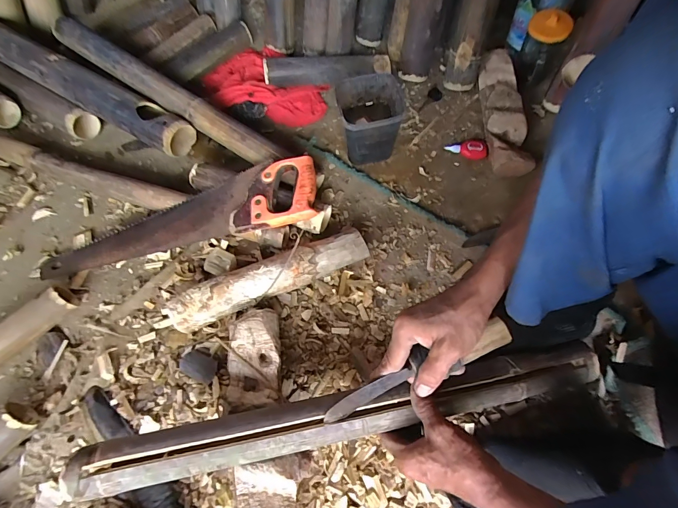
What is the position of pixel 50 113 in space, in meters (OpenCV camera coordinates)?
(-0.584, -0.283, 0.720)

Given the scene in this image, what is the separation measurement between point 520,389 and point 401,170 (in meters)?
0.43

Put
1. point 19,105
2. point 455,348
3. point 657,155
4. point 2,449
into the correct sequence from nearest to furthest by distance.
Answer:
point 657,155
point 455,348
point 2,449
point 19,105

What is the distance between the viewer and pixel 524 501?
0.32 m

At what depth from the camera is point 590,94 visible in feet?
0.65

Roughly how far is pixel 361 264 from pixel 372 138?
0.733 ft

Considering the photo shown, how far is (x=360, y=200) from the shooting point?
670 millimetres

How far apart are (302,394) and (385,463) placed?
0.14 m

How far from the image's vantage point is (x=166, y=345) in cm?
55.8

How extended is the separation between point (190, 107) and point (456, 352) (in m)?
0.63

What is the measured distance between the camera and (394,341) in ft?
1.29

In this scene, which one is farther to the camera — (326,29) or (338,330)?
(326,29)

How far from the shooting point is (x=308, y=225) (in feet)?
1.97

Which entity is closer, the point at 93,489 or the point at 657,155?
the point at 657,155

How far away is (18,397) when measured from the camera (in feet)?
1.75

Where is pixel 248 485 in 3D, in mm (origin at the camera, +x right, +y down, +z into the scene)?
(-110, 283, 435)

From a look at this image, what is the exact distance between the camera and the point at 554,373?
470 millimetres

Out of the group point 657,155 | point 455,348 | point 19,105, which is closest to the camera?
point 657,155

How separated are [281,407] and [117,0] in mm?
1174

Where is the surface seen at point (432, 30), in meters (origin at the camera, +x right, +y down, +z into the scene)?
(0.181, -0.431, 0.686)

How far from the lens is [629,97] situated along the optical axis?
0.18 m

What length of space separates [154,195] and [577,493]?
2.425 feet

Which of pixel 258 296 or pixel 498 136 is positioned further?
pixel 498 136
